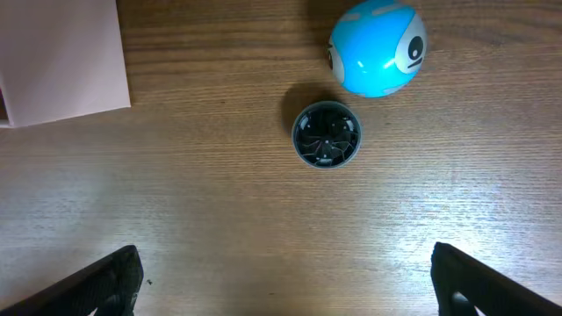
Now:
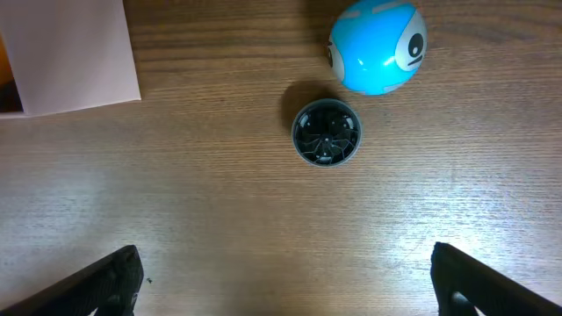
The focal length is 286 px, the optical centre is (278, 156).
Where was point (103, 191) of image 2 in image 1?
[103, 193]
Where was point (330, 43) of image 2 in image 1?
[330, 45]
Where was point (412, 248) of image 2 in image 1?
[412, 250]
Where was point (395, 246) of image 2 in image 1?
[395, 248]
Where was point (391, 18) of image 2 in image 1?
[391, 21]
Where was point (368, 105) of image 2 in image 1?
[368, 107]
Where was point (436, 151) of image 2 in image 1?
[436, 153]
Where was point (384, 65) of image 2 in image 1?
[384, 67]
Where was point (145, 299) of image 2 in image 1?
[145, 301]
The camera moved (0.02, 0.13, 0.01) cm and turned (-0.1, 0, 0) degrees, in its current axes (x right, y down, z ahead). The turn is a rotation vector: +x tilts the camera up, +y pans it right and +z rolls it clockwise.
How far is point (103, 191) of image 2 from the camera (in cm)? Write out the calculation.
Same point in image 1: (103, 193)
Lens distortion: small
Corrected for the turn = (103, 193) rotated by (0.1, 0, 0) degrees = (103, 192)
Disparity in y = 192 − 191 = 1 px, too small to triangulate
Depth by eye ≈ 28.1 cm
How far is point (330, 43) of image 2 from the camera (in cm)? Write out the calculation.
Same point in image 1: (330, 45)
Lens distortion: small
Corrected for the turn = (330, 45) rotated by (0.1, 0, 0) degrees = (330, 44)
Disparity in y = 44 − 43 = 1 px, too small to triangulate
Depth by eye ≈ 18.3 cm
